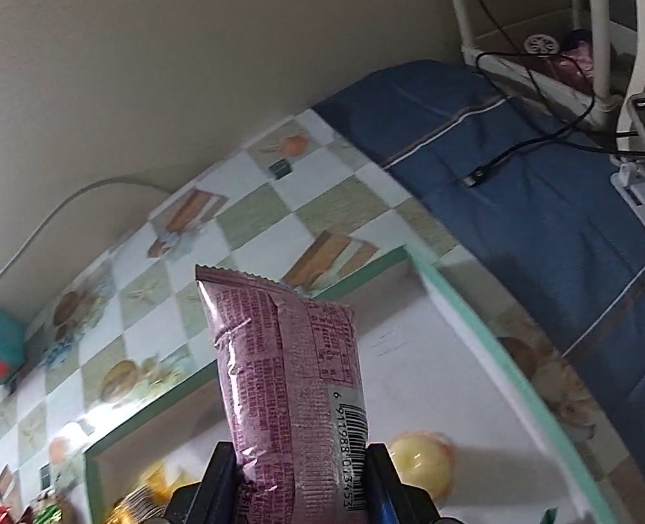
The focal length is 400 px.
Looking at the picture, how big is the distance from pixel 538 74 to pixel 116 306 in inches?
20.82

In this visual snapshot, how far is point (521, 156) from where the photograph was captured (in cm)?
31.1

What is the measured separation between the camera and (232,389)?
105 millimetres

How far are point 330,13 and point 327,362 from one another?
0.436m

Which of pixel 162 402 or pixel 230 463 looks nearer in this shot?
pixel 230 463

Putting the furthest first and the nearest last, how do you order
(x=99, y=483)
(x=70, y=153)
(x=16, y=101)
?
(x=70, y=153)
(x=16, y=101)
(x=99, y=483)

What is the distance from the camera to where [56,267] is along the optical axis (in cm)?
41.7

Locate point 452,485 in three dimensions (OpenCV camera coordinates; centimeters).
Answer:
(7.3, 11.6, 18.1)

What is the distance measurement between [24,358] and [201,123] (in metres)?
0.368

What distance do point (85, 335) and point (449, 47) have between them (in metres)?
0.590

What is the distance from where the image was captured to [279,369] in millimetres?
108

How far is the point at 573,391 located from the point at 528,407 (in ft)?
0.135

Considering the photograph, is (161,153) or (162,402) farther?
(161,153)

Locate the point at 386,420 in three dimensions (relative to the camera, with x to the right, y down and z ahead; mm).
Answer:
(39, 91, 217)

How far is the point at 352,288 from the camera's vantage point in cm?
25.8

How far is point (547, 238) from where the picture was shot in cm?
25.6

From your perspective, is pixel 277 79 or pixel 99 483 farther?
pixel 277 79

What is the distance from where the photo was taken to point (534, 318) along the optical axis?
0.225 meters

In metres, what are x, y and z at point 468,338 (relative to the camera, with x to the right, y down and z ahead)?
(0.090, 0.043, 0.228)

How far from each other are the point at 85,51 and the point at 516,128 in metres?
0.421

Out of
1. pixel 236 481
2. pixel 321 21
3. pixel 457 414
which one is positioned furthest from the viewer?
pixel 321 21

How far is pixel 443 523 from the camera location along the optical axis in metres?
0.068

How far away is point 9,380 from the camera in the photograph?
38.7 cm
